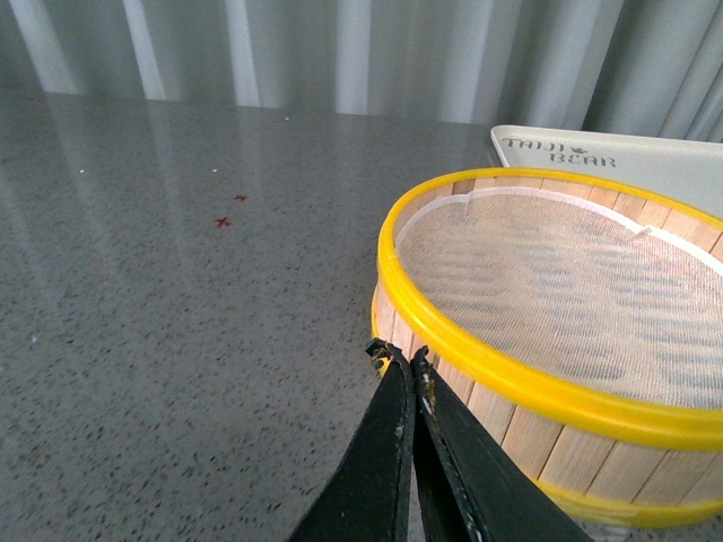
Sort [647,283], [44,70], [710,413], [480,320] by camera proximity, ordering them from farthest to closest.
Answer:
1. [44,70]
2. [647,283]
3. [480,320]
4. [710,413]

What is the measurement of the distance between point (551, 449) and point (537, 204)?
0.676 feet

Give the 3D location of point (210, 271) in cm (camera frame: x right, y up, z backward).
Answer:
(-10.5, 0.4, -31.5)

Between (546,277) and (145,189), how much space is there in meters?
0.359

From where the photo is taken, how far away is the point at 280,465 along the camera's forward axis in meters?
0.196

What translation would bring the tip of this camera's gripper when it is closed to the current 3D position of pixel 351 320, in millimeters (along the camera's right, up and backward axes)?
(-14, -5, -177)

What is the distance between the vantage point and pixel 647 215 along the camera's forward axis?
302 millimetres

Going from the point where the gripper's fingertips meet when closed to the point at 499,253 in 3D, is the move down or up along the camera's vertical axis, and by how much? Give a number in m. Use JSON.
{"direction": "up", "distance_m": 0.037}

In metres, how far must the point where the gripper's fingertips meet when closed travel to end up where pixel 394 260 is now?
0.118

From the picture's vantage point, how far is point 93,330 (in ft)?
0.855

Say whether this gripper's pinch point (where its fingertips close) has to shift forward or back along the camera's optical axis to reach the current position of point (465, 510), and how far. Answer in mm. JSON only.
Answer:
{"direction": "back", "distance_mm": 40}

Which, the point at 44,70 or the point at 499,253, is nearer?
the point at 499,253

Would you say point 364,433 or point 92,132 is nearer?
point 364,433

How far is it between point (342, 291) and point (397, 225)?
2.79 inches

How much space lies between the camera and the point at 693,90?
1.921 feet

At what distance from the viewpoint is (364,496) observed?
0.202 ft

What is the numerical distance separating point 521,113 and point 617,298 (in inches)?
18.53

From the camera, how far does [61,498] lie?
0.179 meters

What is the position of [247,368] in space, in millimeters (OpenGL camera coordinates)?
(-61, -49, -242)

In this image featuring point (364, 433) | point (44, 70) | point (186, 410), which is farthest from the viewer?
point (44, 70)

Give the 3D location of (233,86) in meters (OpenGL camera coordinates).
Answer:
(-0.185, 0.277, -0.649)

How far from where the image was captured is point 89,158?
18.90 inches

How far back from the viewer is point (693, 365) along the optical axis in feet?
0.727

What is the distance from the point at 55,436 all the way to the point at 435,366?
0.568 feet

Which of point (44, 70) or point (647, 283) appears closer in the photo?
point (647, 283)

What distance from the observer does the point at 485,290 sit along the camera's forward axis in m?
0.263

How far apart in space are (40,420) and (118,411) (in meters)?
0.034
